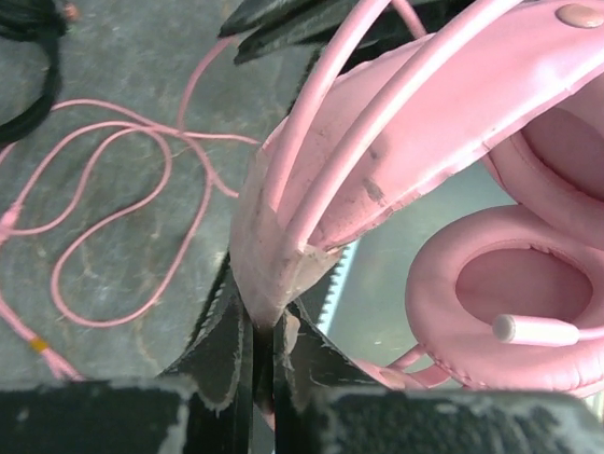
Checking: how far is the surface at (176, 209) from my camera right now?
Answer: Around 44.4 cm.
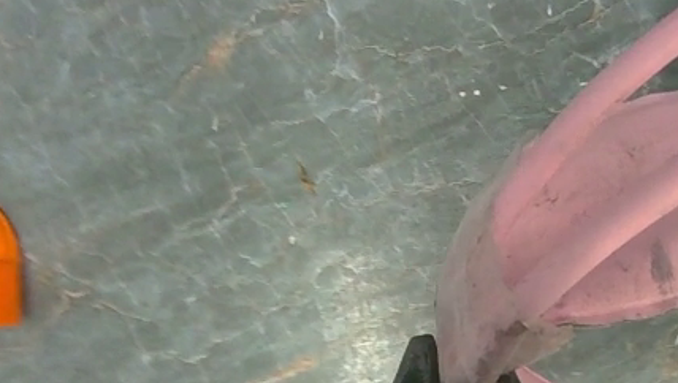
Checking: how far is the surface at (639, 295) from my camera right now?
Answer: Around 9.4 cm.
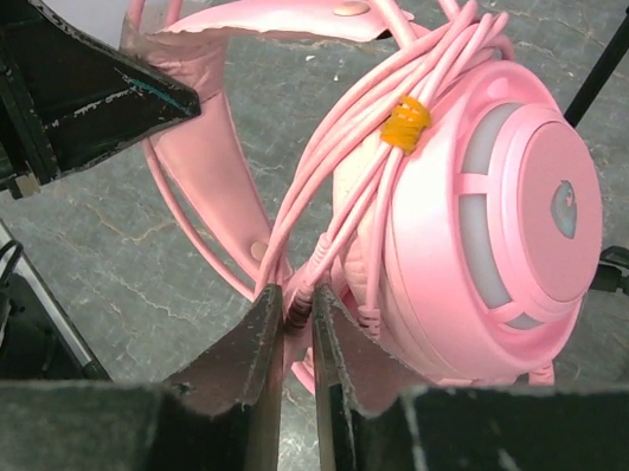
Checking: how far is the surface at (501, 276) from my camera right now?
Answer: Around 13.7 cm.
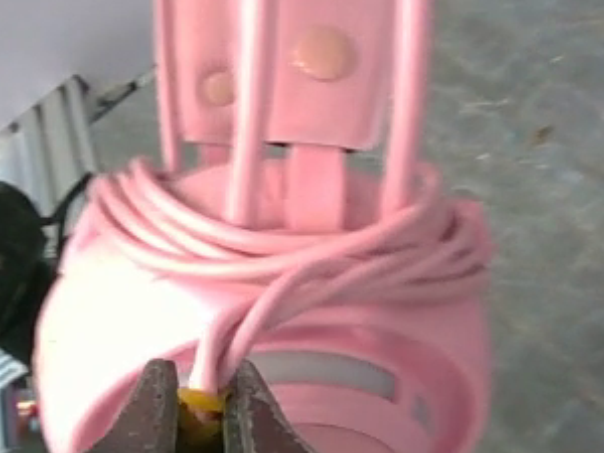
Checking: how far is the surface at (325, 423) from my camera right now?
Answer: Around 17.5 cm.
